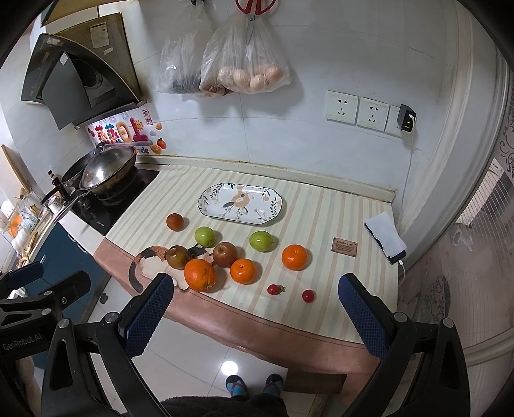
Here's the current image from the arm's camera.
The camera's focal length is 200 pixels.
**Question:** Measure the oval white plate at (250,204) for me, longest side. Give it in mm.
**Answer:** around 273 millimeters

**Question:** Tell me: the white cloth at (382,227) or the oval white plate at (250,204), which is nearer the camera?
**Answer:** the white cloth

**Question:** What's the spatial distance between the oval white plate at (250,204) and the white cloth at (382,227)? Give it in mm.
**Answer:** around 420 millimeters

